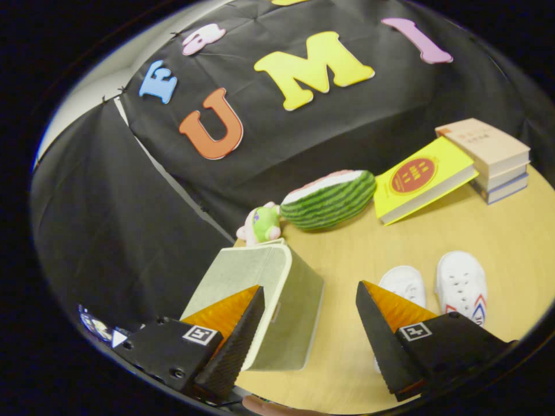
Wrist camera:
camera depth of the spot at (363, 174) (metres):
0.46
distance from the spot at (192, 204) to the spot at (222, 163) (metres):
0.44
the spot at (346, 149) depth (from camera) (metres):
0.61
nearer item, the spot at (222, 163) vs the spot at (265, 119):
spot at (265, 119)
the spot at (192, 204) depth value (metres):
1.07
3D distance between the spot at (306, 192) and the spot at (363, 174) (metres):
0.17
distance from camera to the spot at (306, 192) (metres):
0.49
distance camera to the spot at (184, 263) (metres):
0.94
